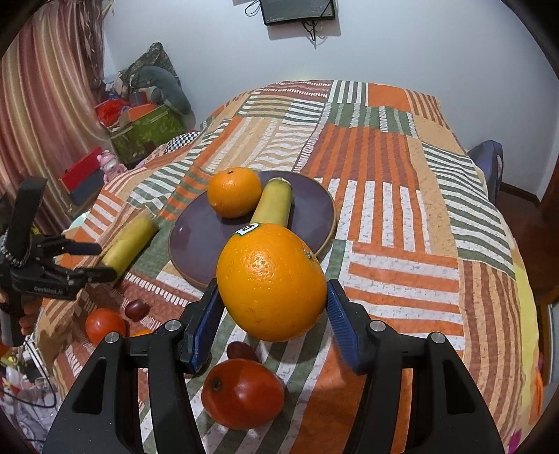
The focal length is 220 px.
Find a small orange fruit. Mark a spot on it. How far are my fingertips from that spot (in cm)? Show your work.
Where the fingertips would meet: pixel (275, 291), depth: about 12.9 cm
Small orange fruit: pixel (236, 189), depth: about 23.3 cm
Ahead = object depth - fingertip depth = 23.3 - 12.9 = 10.4 cm
Right of the fingertips: about -4.2 cm
Down from the fingertips: about -8.2 cm
Total distance = sqrt(ahead^2 + right^2 + down^2) = sqrt(10.4^2 + (-4.2)^2 + (-8.2)^2) = 13.9 cm
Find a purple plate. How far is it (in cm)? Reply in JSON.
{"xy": [198, 237], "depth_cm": 24.4}
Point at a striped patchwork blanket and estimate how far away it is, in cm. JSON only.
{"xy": [422, 249], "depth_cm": 17.5}
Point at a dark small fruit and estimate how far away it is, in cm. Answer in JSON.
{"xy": [136, 309], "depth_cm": 17.5}
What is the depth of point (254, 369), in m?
0.104
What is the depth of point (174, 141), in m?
0.861
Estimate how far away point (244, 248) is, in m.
0.094
